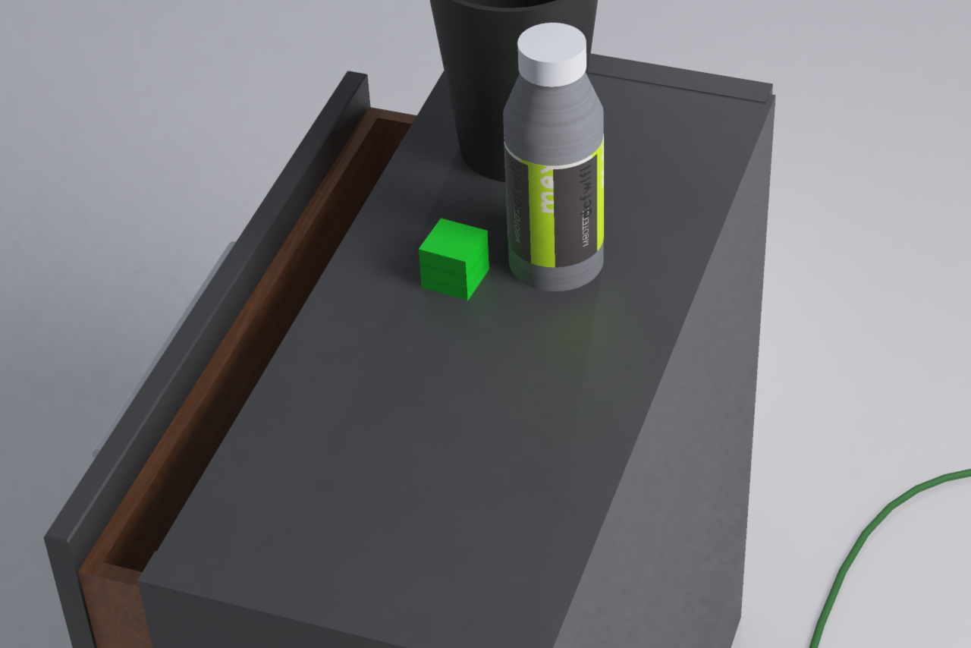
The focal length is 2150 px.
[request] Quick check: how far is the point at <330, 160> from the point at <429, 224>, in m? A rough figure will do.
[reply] 0.12
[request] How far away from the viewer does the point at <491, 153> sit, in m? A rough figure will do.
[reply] 1.06
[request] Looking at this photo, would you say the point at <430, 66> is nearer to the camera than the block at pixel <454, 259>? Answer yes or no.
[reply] no
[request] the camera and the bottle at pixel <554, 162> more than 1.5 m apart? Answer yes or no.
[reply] no
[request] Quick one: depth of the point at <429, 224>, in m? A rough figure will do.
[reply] 1.05
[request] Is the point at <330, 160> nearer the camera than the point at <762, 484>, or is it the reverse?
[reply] point at <330, 160>
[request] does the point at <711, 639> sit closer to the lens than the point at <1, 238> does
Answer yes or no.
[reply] yes
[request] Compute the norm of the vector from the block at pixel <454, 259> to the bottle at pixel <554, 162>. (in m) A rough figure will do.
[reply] 0.07
